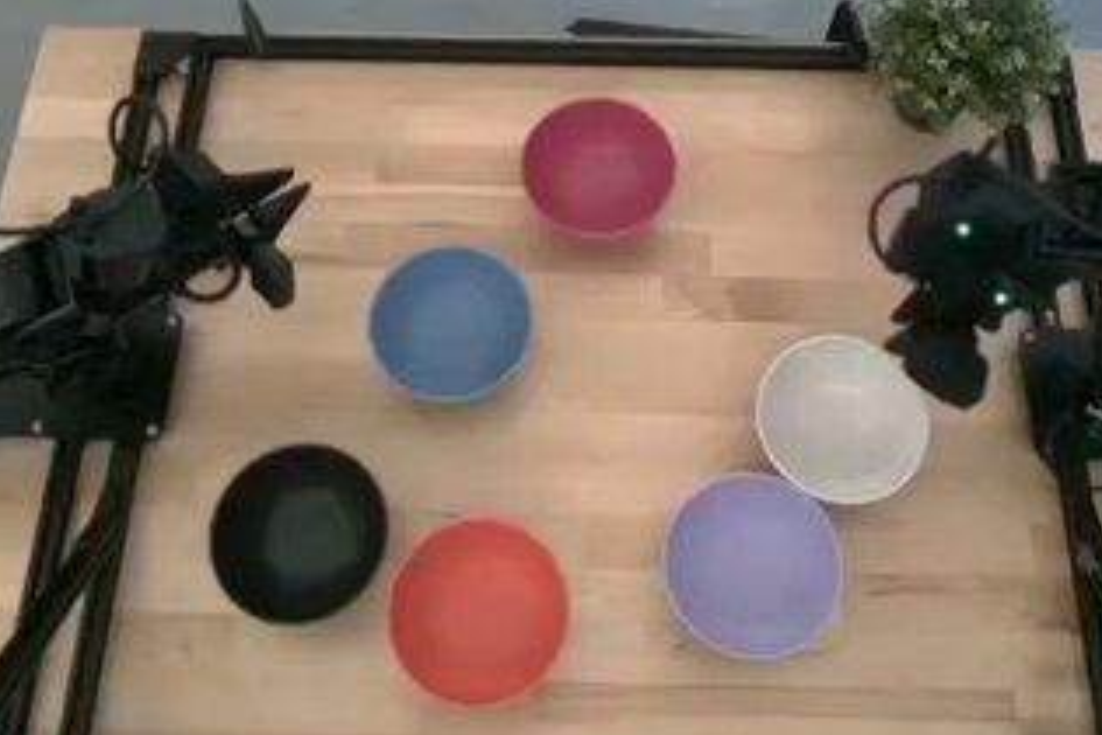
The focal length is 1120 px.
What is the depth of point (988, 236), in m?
0.80
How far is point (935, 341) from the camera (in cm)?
85.3
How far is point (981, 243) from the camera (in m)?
0.81
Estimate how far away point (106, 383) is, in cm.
95.5
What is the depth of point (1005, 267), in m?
0.84
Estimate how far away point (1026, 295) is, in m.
0.84
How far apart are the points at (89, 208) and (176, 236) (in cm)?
9.3
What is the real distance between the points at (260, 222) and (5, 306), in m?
0.20
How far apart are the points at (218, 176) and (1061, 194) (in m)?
0.64
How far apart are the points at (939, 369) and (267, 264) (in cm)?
53.2
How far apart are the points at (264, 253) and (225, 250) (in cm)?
5.0
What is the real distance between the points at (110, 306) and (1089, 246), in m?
0.73
